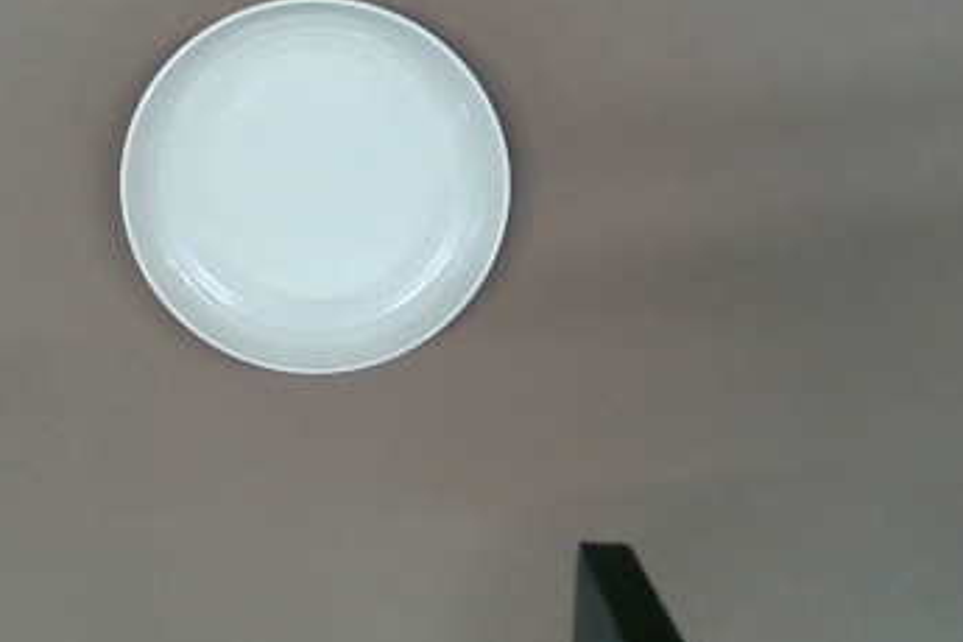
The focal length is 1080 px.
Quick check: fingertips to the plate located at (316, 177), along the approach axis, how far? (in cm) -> The plate located at (316, 177) lies ahead of the gripper tips, along the gripper axis, by 41.1 cm.
